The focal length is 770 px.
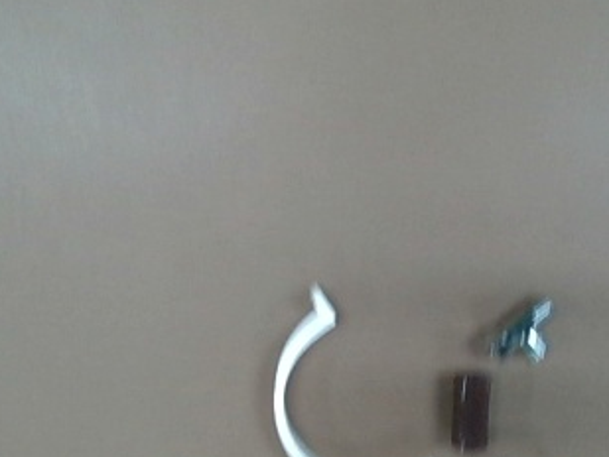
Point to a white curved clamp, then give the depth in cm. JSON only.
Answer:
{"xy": [288, 420], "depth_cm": 60.5}

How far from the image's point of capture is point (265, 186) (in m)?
0.604

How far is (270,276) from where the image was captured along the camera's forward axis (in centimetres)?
60.9

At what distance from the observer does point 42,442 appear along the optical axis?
2.021 feet

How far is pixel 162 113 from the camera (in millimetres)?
598

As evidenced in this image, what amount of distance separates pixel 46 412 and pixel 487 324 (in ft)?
1.192

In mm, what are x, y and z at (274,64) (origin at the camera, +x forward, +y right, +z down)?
(597, -22, -126)

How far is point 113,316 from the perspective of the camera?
60.9 cm

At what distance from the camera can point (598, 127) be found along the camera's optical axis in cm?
60.4

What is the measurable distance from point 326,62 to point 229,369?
254 millimetres

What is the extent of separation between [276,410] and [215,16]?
30.8 centimetres

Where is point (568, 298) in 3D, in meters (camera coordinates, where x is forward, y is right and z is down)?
(0.613, 0.216, 0.057)

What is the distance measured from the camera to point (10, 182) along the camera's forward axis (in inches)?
23.66

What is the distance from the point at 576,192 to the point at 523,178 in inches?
1.79

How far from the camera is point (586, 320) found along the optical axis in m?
0.615
